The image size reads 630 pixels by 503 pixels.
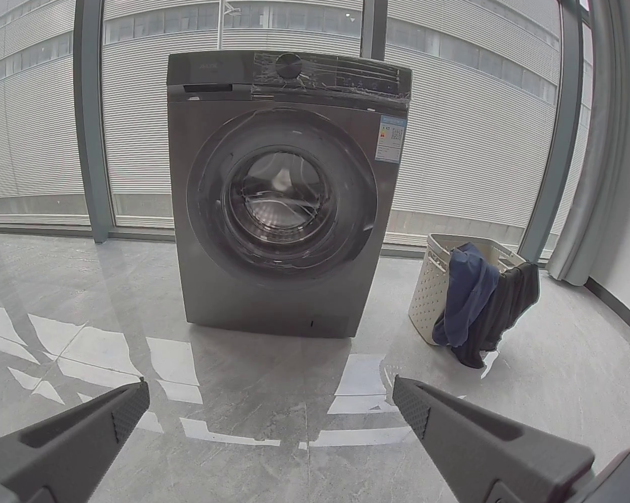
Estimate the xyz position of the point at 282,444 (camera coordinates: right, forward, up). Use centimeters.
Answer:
(-6.0, 53.7, -46.5)

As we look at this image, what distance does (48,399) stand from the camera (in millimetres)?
424

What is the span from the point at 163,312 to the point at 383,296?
94.0 cm

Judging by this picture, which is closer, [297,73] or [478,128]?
[297,73]

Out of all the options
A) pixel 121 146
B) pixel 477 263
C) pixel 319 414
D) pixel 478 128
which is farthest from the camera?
pixel 478 128

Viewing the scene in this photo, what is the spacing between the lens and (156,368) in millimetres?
641

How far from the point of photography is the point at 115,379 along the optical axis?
1.850 ft

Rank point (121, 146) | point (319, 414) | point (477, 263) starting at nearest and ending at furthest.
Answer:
point (319, 414), point (477, 263), point (121, 146)

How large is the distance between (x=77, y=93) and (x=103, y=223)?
2.510ft

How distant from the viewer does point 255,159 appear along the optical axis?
61.6cm

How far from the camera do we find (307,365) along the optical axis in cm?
77.4

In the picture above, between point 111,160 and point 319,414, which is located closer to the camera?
point 319,414

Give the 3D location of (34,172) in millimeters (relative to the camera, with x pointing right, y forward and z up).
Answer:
(-1835, 1081, 557)

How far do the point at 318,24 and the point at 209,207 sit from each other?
1.13 m

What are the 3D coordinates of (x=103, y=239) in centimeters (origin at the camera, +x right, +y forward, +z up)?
(-126.3, 125.1, 7.8)

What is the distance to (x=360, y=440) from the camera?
0.58 metres

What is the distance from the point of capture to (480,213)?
1.66 meters

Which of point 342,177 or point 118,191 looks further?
point 118,191

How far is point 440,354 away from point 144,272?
130.7 cm

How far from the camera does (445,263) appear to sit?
840 millimetres

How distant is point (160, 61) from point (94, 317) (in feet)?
4.20

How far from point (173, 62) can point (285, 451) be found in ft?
3.15

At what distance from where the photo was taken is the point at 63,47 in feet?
2.65
